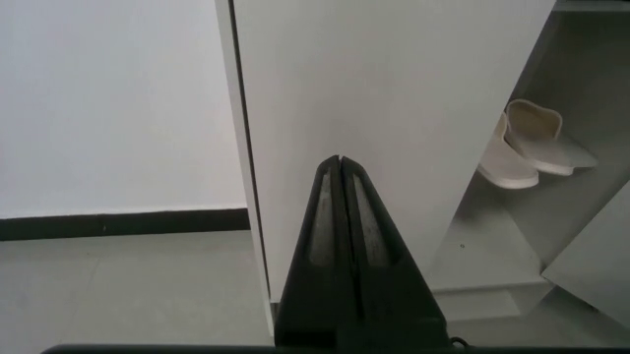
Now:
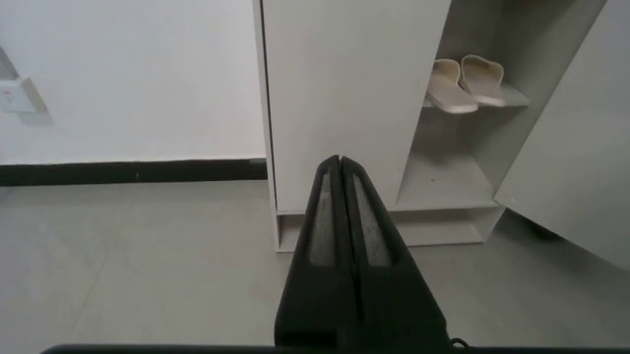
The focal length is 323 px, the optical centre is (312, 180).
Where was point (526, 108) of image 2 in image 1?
[591, 170]
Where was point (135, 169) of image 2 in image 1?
[100, 222]
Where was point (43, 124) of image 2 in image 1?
out of view
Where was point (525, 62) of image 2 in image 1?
[593, 110]
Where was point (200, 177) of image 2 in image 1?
[179, 229]
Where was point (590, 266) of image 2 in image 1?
out of view
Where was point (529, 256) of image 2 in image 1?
[581, 337]
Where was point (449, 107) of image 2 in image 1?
[500, 180]
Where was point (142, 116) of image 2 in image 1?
[103, 164]
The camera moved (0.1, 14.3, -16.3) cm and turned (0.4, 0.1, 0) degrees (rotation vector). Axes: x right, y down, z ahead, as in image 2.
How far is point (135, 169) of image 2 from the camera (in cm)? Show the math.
Same point in image 1: (100, 222)
Lens distortion: small
Corrected for the turn = (100, 222) rotated by (-0.4, -0.1, 0) degrees = (99, 224)
Shift in y = 224 - 169 = 55 px
Pixels from centre = 224 - 180 = 44 px
Depth = (focal length · move down - pixels from centre · move ahead) / shift = (323 · 14.3 - 44 · (-16.3)) / 55 = (4618.9 - (-717.2)) / 55 = 5336.1 / 55 = 97.0 cm
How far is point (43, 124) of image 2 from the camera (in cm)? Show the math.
Same point in image 1: out of view, so can't triangulate
Estimated depth ≈ 86.3 cm
